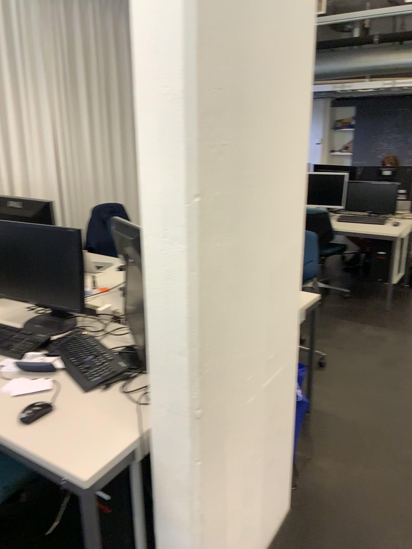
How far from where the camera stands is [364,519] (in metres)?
1.94

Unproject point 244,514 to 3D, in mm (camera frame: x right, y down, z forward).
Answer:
(139, 865, 1602)

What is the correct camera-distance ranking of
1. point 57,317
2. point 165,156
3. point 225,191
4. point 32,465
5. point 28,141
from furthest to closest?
point 28,141 > point 57,317 > point 32,465 > point 225,191 > point 165,156

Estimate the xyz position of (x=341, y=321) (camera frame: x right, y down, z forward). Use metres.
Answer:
(1.18, 0.46, 3.95)

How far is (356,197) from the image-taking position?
15.4ft

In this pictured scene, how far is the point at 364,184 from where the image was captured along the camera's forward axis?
15.5 ft

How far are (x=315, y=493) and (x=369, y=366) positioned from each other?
1.34 meters

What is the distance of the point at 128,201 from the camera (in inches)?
195

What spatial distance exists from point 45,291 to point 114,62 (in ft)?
10.7

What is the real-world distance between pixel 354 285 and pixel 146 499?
364cm

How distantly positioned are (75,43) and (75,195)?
1.34 metres

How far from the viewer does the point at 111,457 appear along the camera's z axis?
4.10 ft

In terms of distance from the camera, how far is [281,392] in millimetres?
1725

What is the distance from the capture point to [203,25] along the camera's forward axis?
98 centimetres

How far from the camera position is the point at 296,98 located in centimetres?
142

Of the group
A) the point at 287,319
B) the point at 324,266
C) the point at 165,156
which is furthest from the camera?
the point at 324,266

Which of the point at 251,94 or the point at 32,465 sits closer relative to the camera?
the point at 251,94

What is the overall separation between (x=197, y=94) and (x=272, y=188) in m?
0.47

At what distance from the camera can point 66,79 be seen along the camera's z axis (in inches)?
158

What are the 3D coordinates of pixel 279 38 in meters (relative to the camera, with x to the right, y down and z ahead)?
(0.21, -0.64, 1.27)

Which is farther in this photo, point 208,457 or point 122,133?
point 122,133

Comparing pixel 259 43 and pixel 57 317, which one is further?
pixel 57 317

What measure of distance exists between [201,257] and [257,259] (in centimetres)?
31
